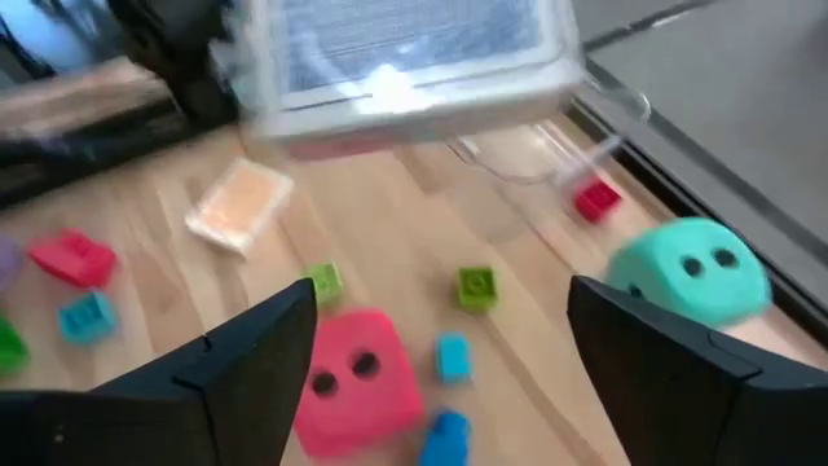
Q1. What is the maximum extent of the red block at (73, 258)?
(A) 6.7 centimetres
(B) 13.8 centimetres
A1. (A) 6.7 centimetres

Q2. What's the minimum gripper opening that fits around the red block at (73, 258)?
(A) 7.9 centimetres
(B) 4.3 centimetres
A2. (B) 4.3 centimetres

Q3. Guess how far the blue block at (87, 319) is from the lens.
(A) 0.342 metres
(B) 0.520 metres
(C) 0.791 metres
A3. (A) 0.342 metres

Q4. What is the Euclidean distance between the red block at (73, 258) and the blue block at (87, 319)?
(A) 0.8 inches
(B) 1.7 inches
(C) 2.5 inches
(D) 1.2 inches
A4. (C) 2.5 inches

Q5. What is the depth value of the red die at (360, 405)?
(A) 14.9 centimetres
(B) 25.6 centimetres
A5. (B) 25.6 centimetres

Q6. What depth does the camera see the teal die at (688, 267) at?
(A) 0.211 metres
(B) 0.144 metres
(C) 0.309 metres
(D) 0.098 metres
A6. (C) 0.309 metres

